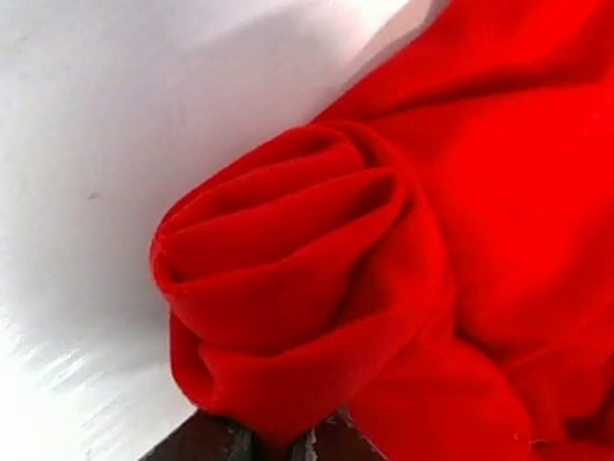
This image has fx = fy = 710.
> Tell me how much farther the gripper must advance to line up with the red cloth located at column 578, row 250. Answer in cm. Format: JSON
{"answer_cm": 3}
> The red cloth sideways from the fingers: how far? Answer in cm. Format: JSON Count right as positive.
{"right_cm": 7}
